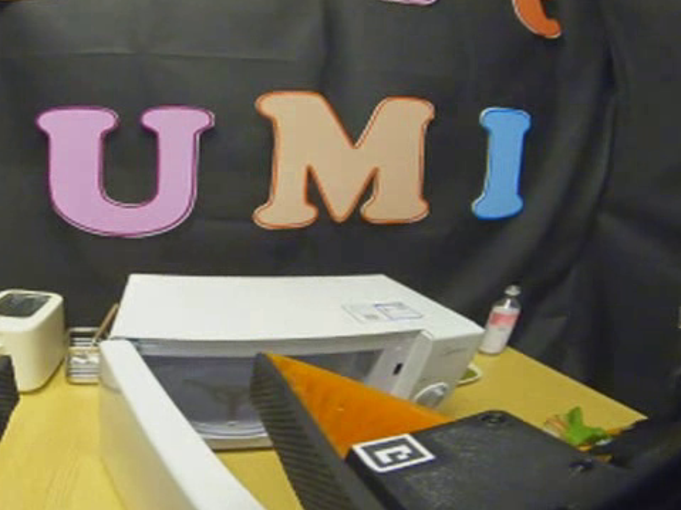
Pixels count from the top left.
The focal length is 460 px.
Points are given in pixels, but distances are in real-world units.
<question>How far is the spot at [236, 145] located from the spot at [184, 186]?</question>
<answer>Around 12.1 cm.</answer>
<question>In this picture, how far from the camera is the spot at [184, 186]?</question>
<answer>Around 72.0 cm.</answer>
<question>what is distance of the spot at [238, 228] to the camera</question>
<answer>Around 77.5 cm.</answer>
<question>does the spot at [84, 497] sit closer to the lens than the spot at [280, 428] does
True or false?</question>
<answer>False.</answer>
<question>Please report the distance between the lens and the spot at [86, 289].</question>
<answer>Around 71.1 cm.</answer>
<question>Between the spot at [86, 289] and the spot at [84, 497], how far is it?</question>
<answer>Around 47.0 cm.</answer>
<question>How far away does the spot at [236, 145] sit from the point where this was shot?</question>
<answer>Around 73.3 cm.</answer>
